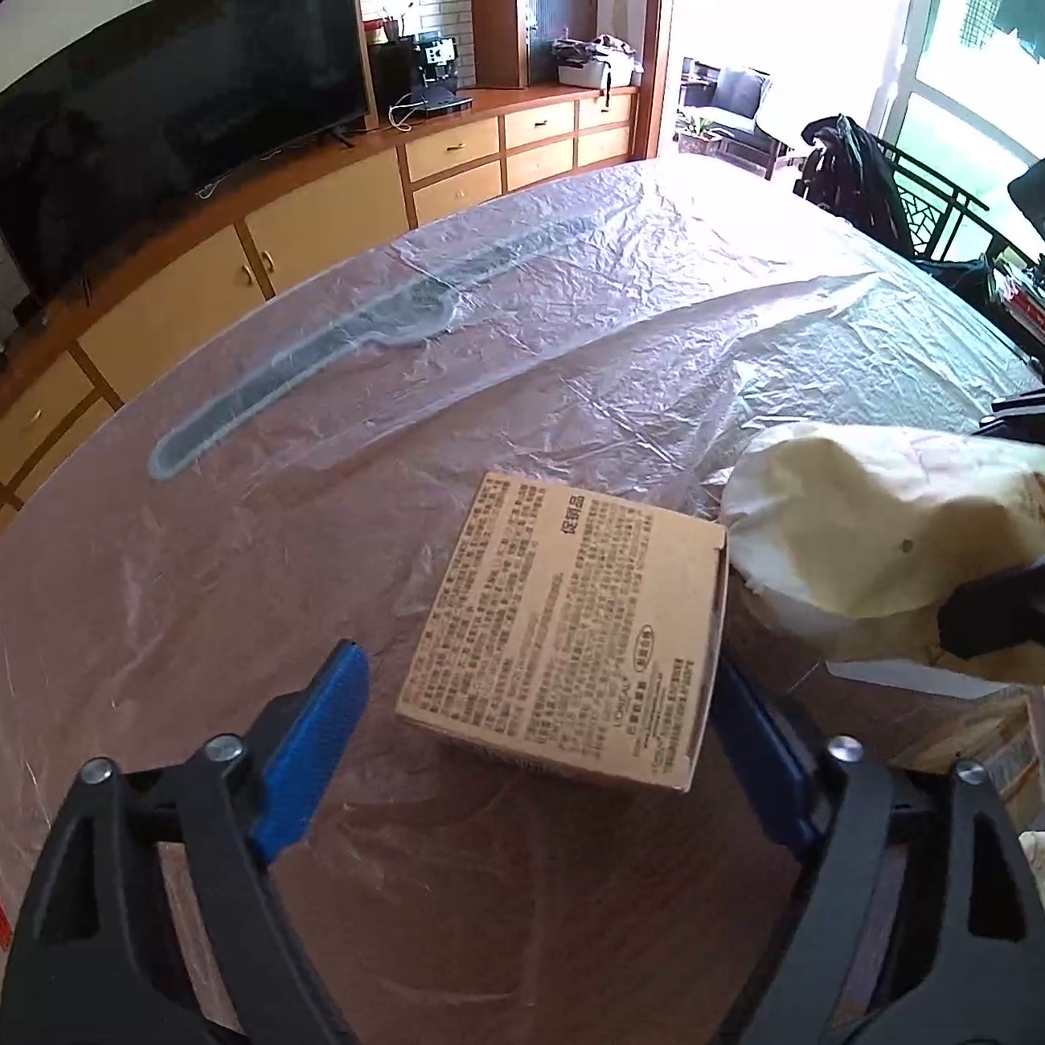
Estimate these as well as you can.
**Measure the width of the small brown cardboard box from the image. Report lengths in centimeters. Number only.**
5.4

**What depth does the camera see the wrapper at (centimeters)? Number only.**
7.6

**what is distance between the wrapper at [915, 538] and the grey strip at [312, 370]
Report lengths in centimeters. Number only.**
21.4

**Is the small brown cardboard box nearer the camera than the plastic-covered table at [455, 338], or is it the reverse?**
small brown cardboard box

